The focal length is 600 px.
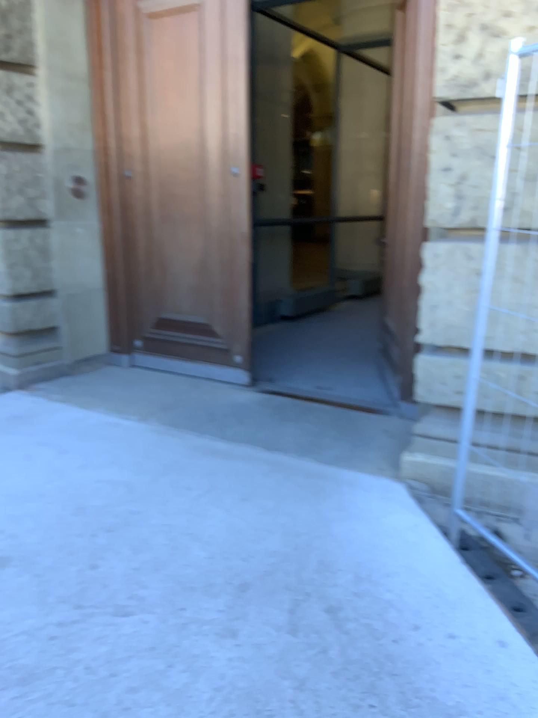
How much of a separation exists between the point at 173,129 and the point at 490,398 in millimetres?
2830

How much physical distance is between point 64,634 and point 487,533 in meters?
1.61

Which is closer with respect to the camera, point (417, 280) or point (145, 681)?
point (145, 681)

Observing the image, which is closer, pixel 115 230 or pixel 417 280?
pixel 417 280

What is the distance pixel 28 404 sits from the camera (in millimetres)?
3975

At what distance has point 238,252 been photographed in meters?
4.11

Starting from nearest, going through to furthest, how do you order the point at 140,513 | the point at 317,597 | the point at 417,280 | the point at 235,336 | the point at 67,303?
the point at 317,597, the point at 140,513, the point at 417,280, the point at 235,336, the point at 67,303

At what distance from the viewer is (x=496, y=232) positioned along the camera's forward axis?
94.2 inches

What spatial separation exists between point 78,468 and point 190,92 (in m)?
2.56

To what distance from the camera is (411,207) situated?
3172 millimetres

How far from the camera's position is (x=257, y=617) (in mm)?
2016

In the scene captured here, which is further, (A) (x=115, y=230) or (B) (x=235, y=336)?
(A) (x=115, y=230)

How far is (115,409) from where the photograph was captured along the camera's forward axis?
12.6 feet

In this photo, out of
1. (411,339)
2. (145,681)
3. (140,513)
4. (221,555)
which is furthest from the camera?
(411,339)

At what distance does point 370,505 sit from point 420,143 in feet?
6.00

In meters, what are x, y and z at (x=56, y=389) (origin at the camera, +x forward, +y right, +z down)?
(4.25, -1.51, 0.23)

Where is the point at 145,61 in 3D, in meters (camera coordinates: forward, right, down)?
(4.17, -0.86, -2.04)

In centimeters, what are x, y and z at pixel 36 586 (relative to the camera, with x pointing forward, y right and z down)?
(219, -85, 83)

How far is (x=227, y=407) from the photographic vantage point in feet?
12.7

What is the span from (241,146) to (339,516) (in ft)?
8.27

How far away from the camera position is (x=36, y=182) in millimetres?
4250

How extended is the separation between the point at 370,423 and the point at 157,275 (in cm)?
198

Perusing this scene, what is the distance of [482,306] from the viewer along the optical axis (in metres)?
2.39
